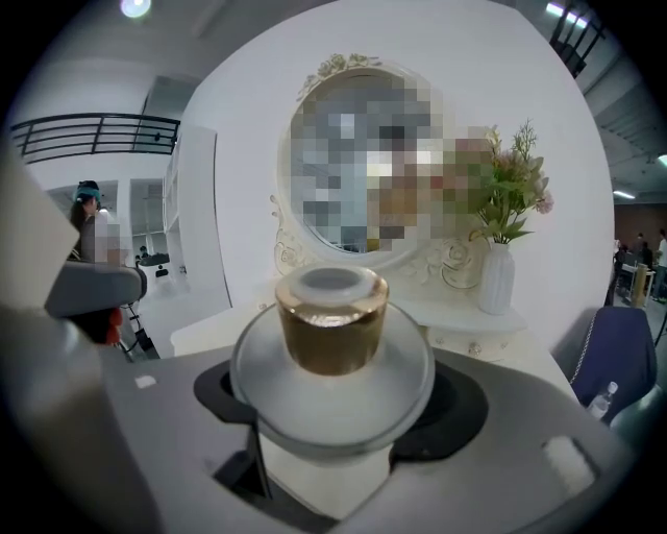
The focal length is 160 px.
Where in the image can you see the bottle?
[601,402]

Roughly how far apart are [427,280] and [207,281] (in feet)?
3.855

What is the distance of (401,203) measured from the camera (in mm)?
346

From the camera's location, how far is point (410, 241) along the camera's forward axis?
0.337 meters

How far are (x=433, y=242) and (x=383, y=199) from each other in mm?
160

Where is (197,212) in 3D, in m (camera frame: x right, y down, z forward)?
(-0.872, -0.331, 0.780)

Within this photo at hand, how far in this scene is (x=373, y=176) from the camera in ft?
1.217

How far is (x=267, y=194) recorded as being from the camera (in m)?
0.544

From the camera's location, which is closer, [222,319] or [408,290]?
[408,290]

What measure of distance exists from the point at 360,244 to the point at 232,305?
1.057m

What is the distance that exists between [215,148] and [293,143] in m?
0.884

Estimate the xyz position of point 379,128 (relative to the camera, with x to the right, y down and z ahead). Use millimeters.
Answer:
(118, -358, 330)

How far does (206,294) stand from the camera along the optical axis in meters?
0.855

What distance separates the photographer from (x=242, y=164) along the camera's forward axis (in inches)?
24.48

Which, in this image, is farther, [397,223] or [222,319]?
[222,319]

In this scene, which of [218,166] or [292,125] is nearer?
[292,125]

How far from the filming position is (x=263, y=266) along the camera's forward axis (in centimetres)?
65.6

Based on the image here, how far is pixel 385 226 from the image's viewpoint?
1.254ft
